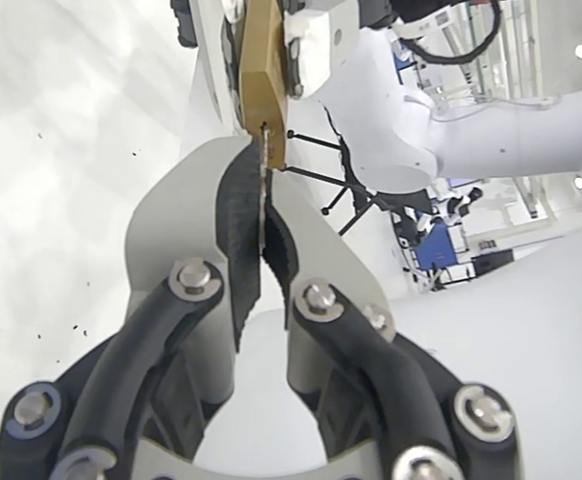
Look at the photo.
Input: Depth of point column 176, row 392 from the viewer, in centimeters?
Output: It's about 8 cm away.
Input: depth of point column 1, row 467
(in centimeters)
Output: About 7 cm from the camera.
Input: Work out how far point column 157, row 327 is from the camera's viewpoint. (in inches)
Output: Estimated at 3 in.
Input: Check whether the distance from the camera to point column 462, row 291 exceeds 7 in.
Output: yes
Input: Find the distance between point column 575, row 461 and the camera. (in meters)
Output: 0.31 m.
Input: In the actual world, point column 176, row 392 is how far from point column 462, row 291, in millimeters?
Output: They're about 373 mm apart.
